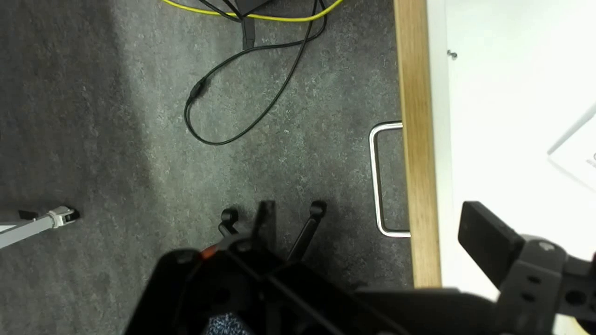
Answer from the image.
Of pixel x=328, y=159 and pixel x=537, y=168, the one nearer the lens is pixel x=537, y=168.
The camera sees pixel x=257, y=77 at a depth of 111.9 centimeters.
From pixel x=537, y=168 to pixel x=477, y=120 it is 6.8 centimeters.
